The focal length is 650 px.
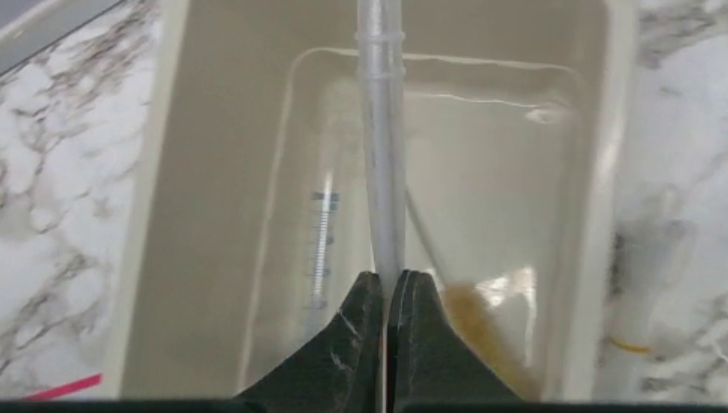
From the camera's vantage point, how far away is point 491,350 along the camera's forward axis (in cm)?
38.1

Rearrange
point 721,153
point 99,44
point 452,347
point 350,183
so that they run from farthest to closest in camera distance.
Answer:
point 99,44 → point 350,183 → point 721,153 → point 452,347

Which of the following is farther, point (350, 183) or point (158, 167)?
point (350, 183)

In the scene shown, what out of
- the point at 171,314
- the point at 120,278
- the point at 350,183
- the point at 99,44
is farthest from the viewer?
the point at 99,44

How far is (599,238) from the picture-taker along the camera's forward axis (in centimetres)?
24.4

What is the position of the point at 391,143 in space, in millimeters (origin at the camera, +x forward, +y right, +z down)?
(140, 6, -14)

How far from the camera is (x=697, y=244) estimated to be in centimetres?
36.2

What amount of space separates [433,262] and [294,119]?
0.124 m

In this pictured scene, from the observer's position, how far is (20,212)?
0.518 m

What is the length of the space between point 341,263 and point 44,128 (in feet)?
0.874

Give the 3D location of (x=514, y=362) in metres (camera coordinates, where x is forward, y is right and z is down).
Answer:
(0.381, 0.090, 0.093)

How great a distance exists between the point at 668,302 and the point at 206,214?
10.44 inches

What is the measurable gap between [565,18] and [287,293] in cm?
23.5

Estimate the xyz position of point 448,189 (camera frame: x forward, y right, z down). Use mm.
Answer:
(407, 54, -10)

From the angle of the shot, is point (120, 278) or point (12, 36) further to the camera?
point (12, 36)

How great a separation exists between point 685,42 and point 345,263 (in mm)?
250

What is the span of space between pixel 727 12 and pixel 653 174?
0.107 metres

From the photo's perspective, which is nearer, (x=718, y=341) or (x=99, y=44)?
(x=718, y=341)

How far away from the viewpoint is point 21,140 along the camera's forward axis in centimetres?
52.4

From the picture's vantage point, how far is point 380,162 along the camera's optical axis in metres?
0.142

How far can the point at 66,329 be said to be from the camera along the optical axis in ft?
1.617

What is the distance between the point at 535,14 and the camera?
29.8 cm

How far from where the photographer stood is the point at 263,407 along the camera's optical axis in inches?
2.92
